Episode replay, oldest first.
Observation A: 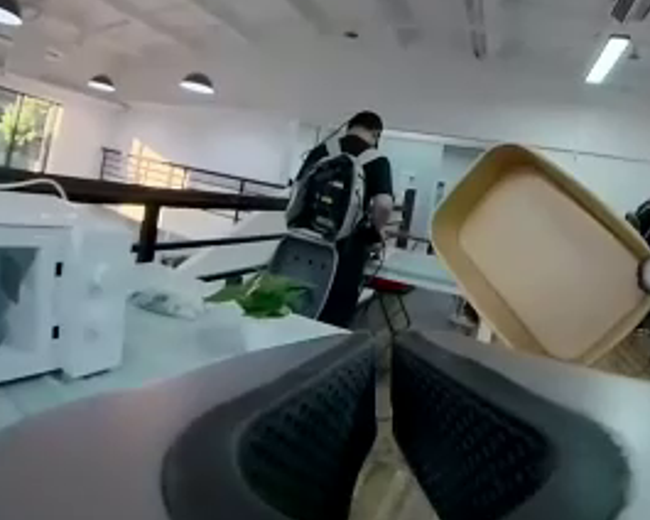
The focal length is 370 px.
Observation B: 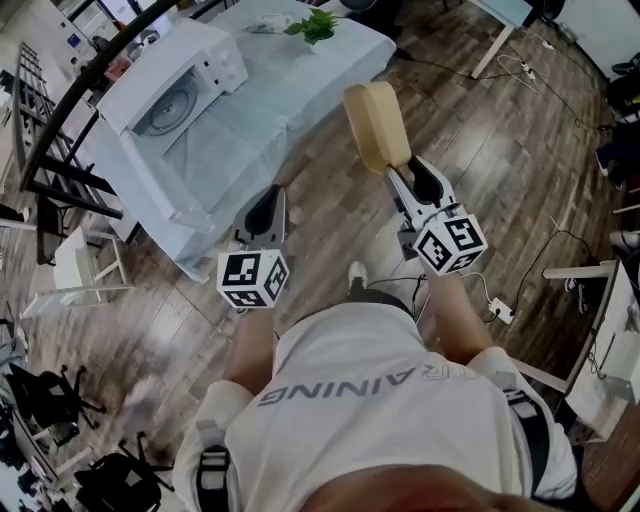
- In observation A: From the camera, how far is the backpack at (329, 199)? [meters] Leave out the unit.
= 1.76
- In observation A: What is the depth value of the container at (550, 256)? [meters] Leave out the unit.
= 0.25
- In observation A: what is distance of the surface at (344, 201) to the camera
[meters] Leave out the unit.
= 1.72
